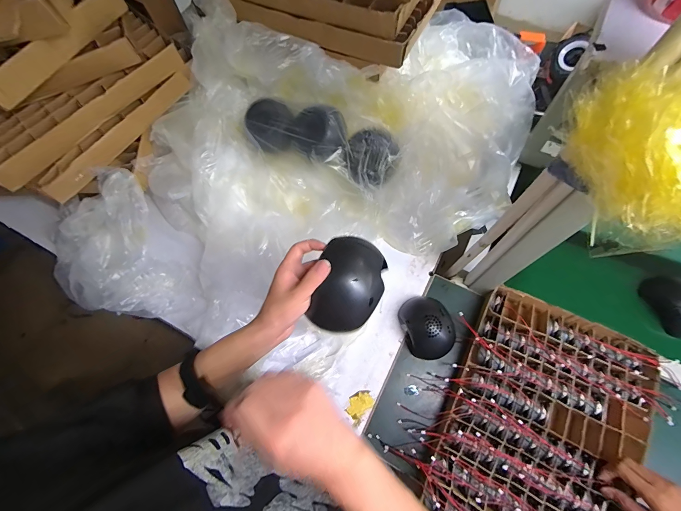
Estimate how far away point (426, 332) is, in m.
0.615
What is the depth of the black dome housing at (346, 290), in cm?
39.5
